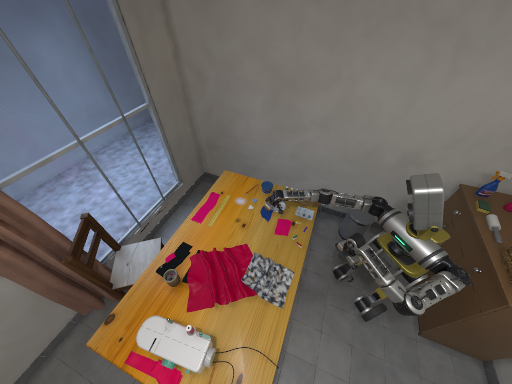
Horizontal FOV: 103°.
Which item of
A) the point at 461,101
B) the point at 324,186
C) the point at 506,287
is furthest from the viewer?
the point at 324,186

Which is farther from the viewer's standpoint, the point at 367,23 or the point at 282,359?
the point at 282,359

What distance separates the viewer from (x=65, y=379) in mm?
1445

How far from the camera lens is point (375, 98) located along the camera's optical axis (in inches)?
58.80

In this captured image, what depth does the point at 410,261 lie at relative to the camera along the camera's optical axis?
121.6 centimetres

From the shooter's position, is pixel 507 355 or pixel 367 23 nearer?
pixel 367 23

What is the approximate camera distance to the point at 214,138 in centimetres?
237.4

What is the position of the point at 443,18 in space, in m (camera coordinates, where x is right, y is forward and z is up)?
(1.035, 1.119, 0.958)

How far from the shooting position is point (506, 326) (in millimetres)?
1151

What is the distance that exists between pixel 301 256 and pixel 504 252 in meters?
1.15

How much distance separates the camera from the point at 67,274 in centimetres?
144.0

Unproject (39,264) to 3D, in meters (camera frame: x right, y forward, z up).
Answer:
(-1.305, 1.222, -0.437)

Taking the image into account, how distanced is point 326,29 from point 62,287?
8.067 feet

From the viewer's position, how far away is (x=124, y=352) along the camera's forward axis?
3.125ft

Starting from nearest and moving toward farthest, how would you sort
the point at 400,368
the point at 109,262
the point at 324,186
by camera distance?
the point at 400,368
the point at 109,262
the point at 324,186

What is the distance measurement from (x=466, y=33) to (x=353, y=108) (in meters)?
0.66

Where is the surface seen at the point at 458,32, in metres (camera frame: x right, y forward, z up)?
(1.131, 1.132, 0.891)

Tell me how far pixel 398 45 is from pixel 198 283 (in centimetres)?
187.9

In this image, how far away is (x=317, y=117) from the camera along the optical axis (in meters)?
1.75

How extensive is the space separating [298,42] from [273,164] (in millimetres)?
1142

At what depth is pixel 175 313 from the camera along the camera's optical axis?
3.491 ft

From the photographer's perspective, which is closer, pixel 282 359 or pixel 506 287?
pixel 506 287

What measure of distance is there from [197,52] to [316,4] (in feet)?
3.35
